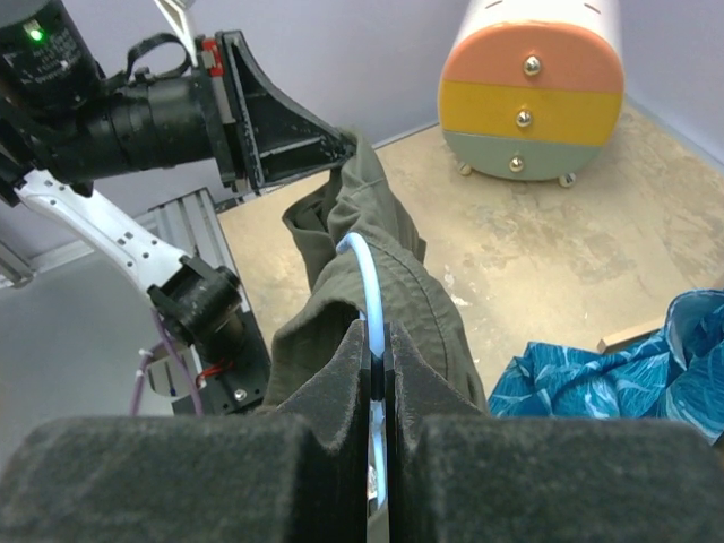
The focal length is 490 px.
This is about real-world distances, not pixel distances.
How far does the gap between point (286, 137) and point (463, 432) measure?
1.104 ft

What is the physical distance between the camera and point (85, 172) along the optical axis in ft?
1.061

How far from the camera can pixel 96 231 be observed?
520 millimetres

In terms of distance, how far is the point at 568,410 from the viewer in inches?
19.64

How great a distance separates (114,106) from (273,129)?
0.098 metres

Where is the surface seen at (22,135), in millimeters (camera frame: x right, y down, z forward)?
(-205, -82, 305)

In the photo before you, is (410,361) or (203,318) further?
(203,318)

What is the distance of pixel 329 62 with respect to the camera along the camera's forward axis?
0.749m

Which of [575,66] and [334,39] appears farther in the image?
[334,39]

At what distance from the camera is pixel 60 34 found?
266 mm

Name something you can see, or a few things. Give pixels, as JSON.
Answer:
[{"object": "hanger", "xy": [368, 277]}]

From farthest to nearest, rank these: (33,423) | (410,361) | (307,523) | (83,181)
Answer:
(33,423) > (83,181) > (410,361) > (307,523)

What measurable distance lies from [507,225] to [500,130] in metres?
0.132

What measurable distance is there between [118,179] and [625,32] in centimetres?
85.1

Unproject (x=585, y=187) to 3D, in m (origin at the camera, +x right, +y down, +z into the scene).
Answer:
(0.334, -0.126, 0.719)

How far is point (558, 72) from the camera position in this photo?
57.0cm

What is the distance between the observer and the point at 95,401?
61.7 centimetres

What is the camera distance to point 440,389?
90 mm
